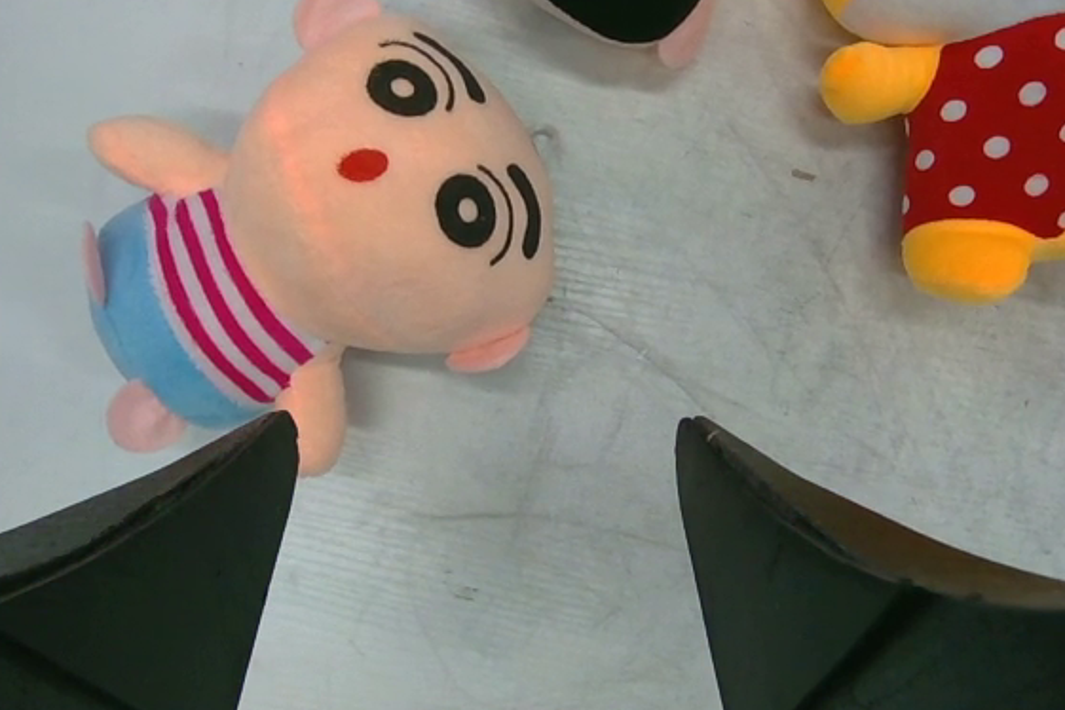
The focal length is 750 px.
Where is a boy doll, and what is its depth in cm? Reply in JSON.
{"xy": [357, 232], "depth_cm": 22.0}
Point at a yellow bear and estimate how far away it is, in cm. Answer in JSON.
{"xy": [1012, 109], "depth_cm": 26.0}
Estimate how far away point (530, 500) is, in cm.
31.9
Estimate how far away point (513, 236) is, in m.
0.24
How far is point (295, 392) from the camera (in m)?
0.26
